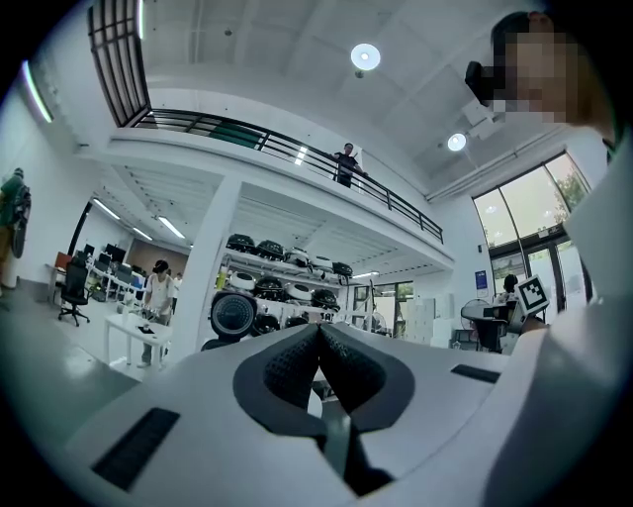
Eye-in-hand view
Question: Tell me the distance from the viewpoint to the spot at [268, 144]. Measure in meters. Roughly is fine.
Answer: Estimated at 2.07m.

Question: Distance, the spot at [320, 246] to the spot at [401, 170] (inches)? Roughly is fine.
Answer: The distance is about 128in.

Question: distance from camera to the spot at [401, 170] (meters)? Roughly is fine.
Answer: It's about 3.72m away.

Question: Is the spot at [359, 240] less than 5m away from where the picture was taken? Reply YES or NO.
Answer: YES.

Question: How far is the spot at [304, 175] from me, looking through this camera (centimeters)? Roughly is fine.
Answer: 178cm, roughly.

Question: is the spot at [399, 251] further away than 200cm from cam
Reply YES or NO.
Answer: YES.

